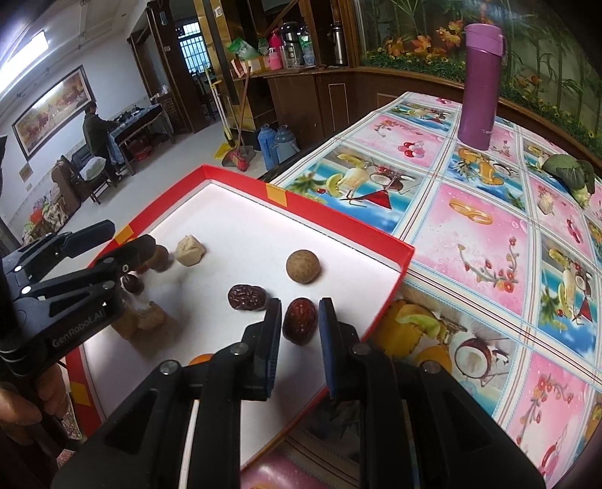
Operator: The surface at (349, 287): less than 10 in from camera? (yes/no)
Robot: Yes
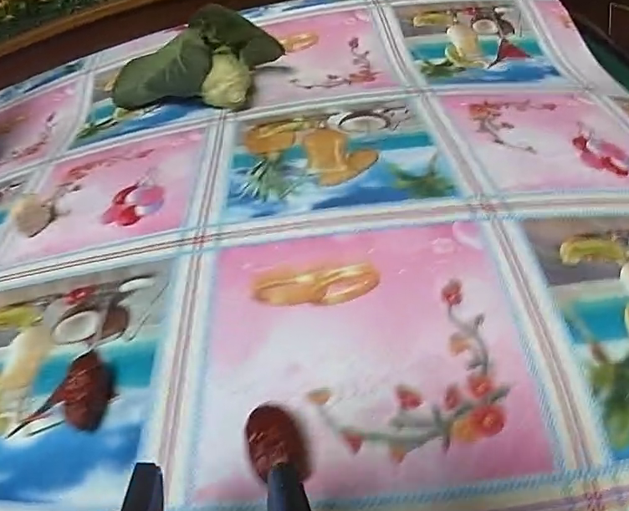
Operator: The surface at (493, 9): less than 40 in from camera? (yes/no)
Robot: Yes
